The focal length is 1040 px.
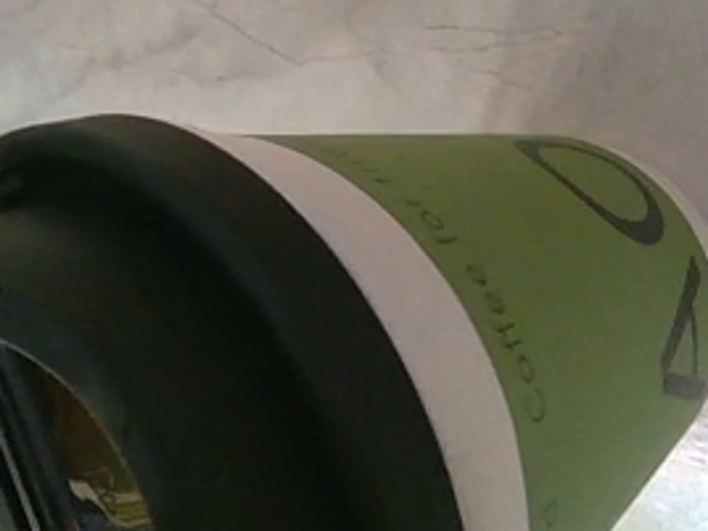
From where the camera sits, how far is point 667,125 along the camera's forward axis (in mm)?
187

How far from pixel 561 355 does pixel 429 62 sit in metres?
0.112

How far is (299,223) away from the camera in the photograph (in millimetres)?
98

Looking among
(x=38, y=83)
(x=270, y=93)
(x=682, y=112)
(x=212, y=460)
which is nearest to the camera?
(x=212, y=460)

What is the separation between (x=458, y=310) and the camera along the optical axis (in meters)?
0.106

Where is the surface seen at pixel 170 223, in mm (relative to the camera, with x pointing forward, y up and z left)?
(98, 4, 17)

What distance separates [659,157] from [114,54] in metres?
0.154

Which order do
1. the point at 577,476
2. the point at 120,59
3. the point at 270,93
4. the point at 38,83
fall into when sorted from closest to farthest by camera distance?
the point at 577,476, the point at 270,93, the point at 120,59, the point at 38,83

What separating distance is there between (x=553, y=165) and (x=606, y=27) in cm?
5.1

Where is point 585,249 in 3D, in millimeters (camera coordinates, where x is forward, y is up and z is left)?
(134, 2, -30)

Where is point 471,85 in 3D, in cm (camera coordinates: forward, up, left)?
(21.1, 3.7, -2.4)

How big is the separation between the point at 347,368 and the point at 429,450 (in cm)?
1.1

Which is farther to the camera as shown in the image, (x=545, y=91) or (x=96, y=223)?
(x=545, y=91)

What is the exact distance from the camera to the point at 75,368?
0.295 ft

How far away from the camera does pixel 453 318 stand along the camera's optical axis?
0.342 ft

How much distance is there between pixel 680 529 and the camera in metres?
0.200

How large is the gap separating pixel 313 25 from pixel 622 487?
0.139 metres

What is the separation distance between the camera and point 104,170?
10.3 centimetres

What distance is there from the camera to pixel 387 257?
0.337 ft

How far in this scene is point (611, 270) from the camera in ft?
0.451

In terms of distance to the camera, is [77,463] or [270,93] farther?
[270,93]

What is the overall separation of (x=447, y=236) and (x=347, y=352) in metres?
0.027

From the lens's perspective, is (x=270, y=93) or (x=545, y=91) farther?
(x=270, y=93)
